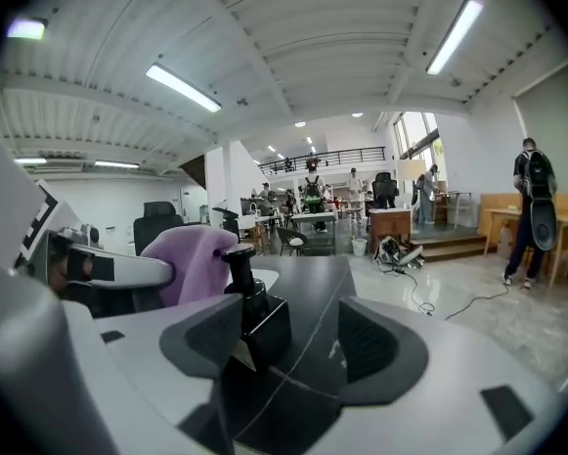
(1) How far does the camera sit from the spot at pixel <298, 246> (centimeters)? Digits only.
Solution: 209.6
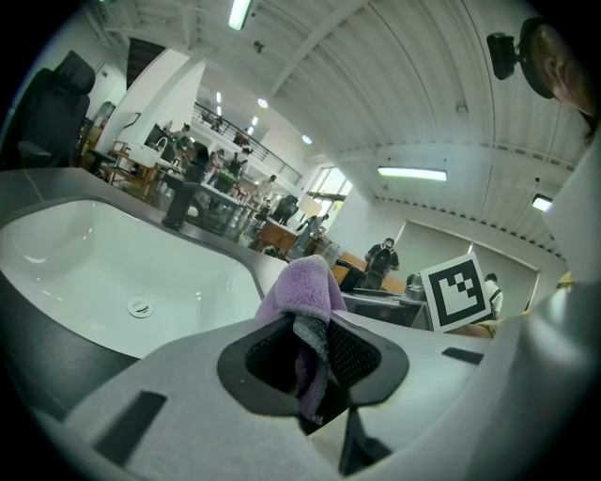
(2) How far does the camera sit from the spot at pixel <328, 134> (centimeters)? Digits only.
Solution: 261.8
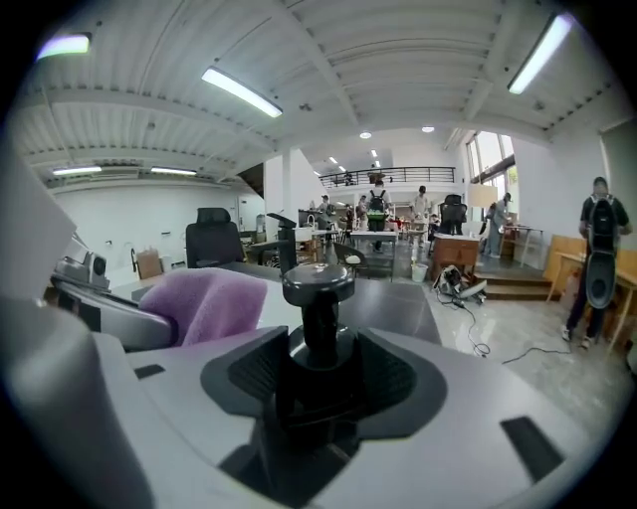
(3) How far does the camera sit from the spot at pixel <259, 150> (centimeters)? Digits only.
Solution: 314.0
